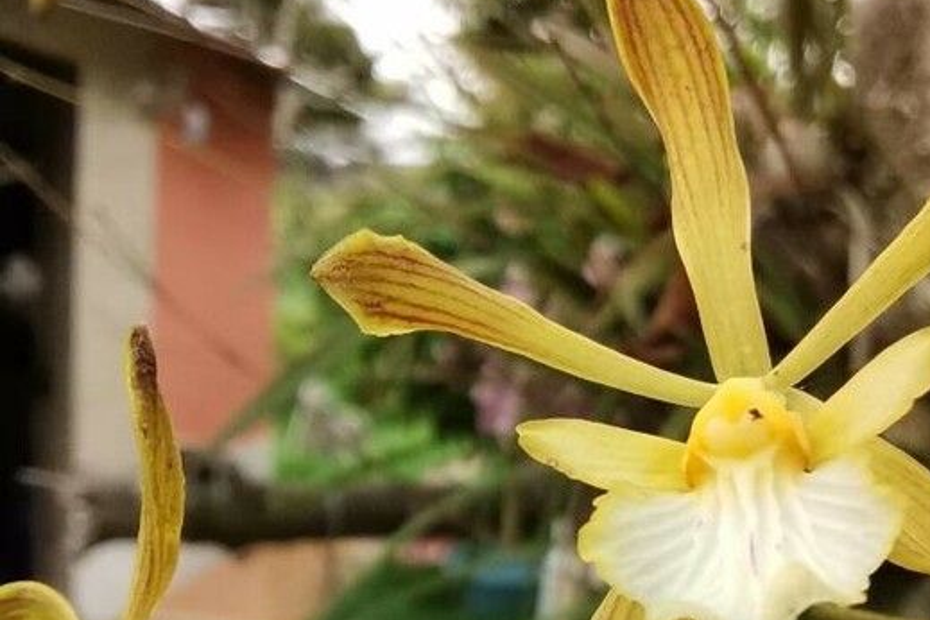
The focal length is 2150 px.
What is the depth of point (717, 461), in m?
0.128
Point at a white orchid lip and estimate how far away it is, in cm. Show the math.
Position in the image: (744, 529)
Edge pixels: (583, 558), (891, 497)
Span in the image = √((891 - 583)² + (558 - 497)²) = 314 px
Real span ≈ 1.8 cm
Depth = focal length · real span / span in the image = 2150 · 1.8 / 314 = 12.3 cm
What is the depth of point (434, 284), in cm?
12.9
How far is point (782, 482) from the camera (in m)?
0.127
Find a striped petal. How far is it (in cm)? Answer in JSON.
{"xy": [690, 144], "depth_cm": 13.8}
